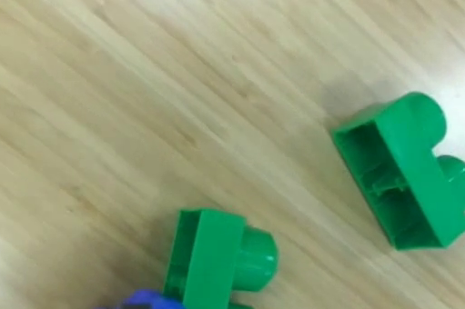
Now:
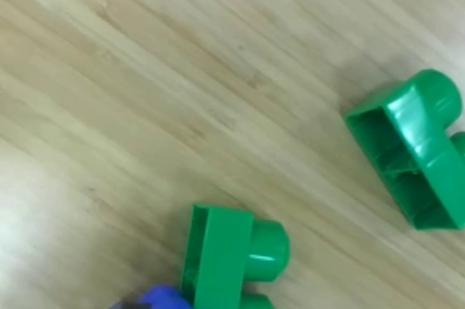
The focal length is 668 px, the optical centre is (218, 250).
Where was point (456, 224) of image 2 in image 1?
[440, 241]
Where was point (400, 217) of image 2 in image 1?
[382, 237]
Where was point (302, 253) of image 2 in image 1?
[286, 267]
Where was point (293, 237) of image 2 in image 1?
[280, 248]
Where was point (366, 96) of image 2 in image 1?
[353, 115]
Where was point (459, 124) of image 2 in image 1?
[443, 147]
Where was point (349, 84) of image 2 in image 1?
[337, 102]
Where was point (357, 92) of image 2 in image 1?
[344, 110]
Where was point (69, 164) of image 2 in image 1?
[55, 160]
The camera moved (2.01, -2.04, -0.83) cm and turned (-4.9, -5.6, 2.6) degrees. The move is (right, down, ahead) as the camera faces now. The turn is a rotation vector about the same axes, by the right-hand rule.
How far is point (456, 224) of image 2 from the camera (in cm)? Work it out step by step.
Match in image 1: (440, 241)
Lens distortion: small
Corrected for the turn = (440, 241) rotated by (4.9, 5.6, -2.6) degrees = (515, 170)
Shift in x = 515 - 456 = 59 px
Pixels from centre = 515 - 218 = 297 px
Depth = (focal length * move right - pixels from centre * move ahead) / shift = (668 * 2.01 - 297 * (-0.83)) / 59 = (1342.68 - (-246.51)) / 59 = 1589.19 / 59 = 26.9 cm
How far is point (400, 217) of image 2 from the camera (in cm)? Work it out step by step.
Match in image 1: (382, 237)
Lens distortion: small
Corrected for the turn = (382, 237) rotated by (4.9, 5.6, -2.6) degrees = (452, 169)
Shift in x = 452 - 400 = 52 px
Pixels from centre = 452 - 218 = 234 px
Depth = (focal length * move right - pixels from centre * move ahead) / shift = (668 * 2.01 - 234 * (-0.83)) / 52 = (1342.68 - (-194.22)) / 52 = 1536.9 / 52 = 29.6 cm
